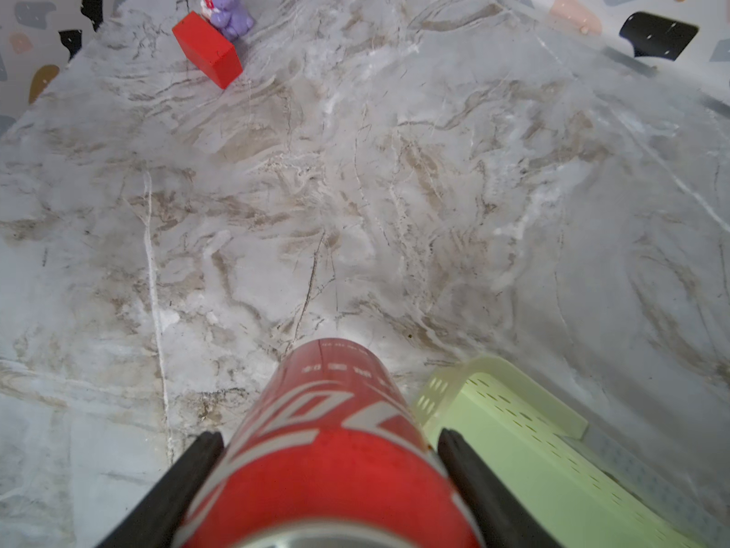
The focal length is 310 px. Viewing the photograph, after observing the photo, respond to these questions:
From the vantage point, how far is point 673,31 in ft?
1.002

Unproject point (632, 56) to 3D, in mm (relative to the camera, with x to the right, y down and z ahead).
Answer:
(255, -195, 326)

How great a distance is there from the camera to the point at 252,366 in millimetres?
246

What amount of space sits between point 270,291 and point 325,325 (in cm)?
5.6

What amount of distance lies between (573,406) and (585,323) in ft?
0.203

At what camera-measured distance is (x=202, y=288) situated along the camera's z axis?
0.836ft

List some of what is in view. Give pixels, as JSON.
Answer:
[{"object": "red can", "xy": [325, 418]}]

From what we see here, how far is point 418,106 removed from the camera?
30.1 centimetres

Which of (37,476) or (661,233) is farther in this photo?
(661,233)

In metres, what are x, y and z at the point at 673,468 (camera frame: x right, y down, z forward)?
(0.224, 0.133, 0.253)

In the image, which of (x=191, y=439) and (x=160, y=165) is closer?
(x=191, y=439)

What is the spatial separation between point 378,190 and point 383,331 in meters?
0.118

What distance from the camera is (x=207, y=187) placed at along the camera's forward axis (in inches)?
10.74

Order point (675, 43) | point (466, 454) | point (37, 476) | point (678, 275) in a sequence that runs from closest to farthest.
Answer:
point (466, 454), point (37, 476), point (678, 275), point (675, 43)

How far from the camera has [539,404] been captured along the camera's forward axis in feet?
0.573

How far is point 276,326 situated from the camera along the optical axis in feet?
0.831

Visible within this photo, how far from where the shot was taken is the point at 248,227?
0.268 m

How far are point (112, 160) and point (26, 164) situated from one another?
88 mm
